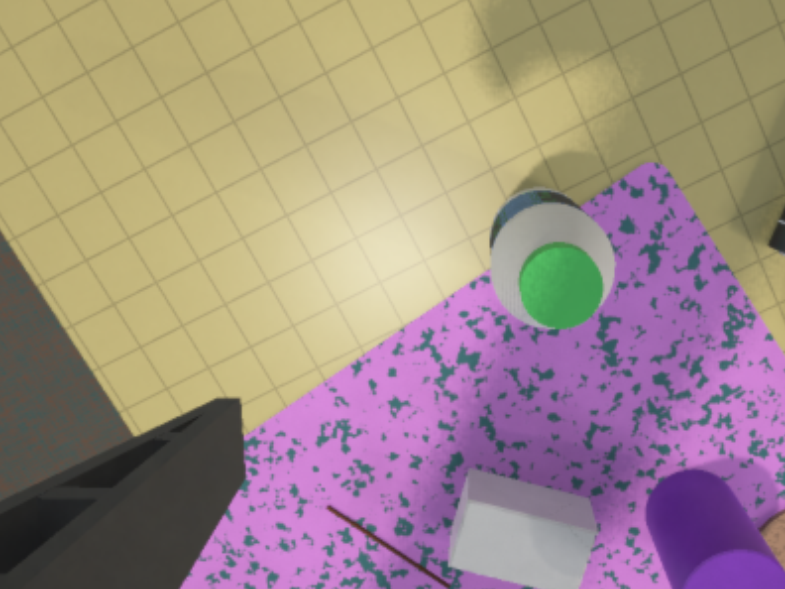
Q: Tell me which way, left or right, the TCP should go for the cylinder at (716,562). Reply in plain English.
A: Measured against the claw, the cylinder at (716,562) lies right.
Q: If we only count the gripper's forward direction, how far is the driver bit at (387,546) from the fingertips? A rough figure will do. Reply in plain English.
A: Counting only the direction the gripper points, the driver bit at (387,546) is ahead of the jaw tips by 29 cm.
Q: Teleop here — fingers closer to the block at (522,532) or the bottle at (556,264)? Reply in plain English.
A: Between the block at (522,532) and the bottle at (556,264), my fingertips are closest to the bottle.
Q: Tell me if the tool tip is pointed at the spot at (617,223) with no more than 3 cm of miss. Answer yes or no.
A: no
